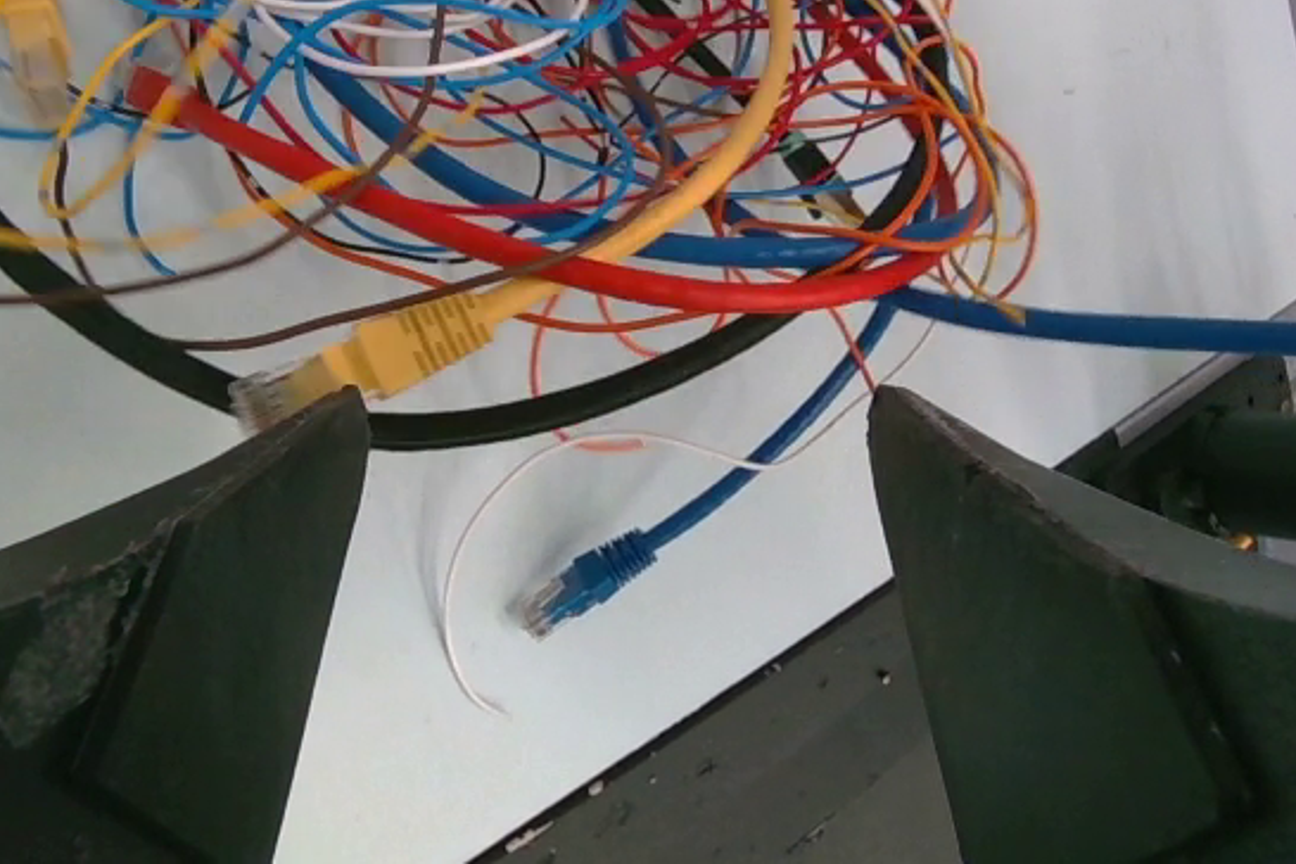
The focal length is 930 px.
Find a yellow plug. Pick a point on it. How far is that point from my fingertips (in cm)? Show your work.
Where the fingertips would meet: at (613, 411), depth: about 14.9 cm
Yellow plug: at (392, 352), depth: about 16.0 cm
Ahead = object depth - fingertip depth = 16.0 - 14.9 = 1.1 cm
Right of the fingertips: about -3.8 cm
Down from the fingertips: about -0.9 cm
Total distance = sqrt(ahead^2 + right^2 + down^2) = sqrt(1.1^2 + (-3.8)^2 + (-0.9)^2) = 4.1 cm
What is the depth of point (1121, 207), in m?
0.467
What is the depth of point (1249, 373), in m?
0.511
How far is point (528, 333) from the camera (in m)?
0.280
